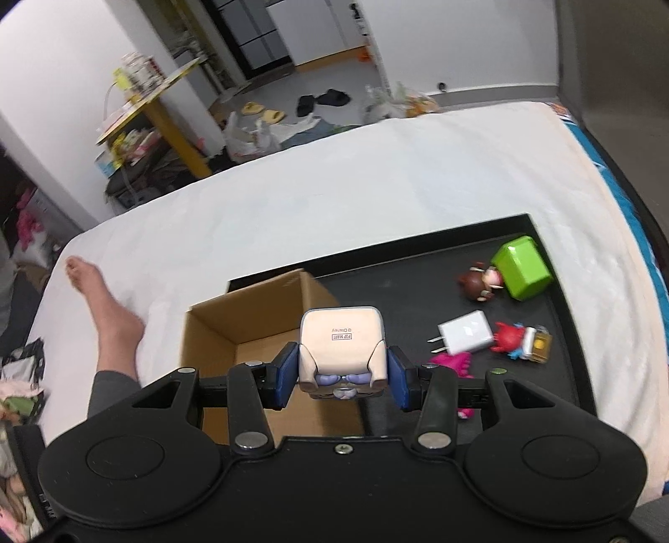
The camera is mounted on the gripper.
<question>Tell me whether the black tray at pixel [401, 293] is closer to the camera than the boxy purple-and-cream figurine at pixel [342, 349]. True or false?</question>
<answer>False.</answer>
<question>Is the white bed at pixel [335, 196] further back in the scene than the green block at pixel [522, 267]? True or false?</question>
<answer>True.</answer>
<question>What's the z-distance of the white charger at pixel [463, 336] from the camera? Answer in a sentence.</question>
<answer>The depth is 29.1 cm.</answer>
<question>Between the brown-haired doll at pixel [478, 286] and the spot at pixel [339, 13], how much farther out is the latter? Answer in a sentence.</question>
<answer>I'd say 150.0 cm.</answer>
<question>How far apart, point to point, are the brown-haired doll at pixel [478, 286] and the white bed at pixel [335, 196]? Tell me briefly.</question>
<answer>Looks like 29.8 cm.</answer>
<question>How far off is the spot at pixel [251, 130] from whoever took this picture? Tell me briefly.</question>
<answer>Around 145.5 cm.</answer>
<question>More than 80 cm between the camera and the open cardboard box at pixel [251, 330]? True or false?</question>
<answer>False.</answer>
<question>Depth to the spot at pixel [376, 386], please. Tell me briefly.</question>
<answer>About 12.8 cm.</answer>
